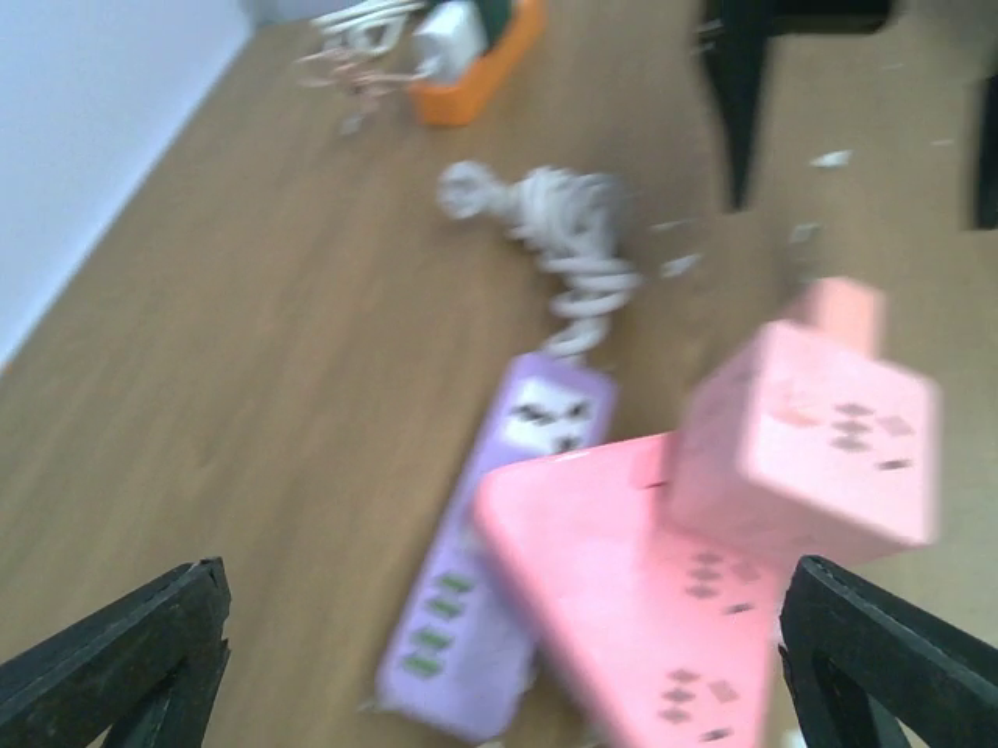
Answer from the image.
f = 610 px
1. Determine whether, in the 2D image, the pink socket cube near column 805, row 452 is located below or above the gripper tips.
In the 2D image, the pink socket cube near column 805, row 452 is above the gripper tips.
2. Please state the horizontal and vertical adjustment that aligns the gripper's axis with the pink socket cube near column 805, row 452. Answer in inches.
Move the gripper 3.5 in right and 0.9 in down.
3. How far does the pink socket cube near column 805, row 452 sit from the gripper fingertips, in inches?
4.8 in away.
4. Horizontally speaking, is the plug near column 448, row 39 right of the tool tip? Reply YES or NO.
NO
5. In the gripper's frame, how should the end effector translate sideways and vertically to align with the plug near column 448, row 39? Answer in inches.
The sideways and vertical offset from the gripper's axis to the plug near column 448, row 39 is 1.4 in left and 4.2 in up.
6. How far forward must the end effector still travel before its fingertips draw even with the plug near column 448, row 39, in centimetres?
Around 43.3 cm to go.
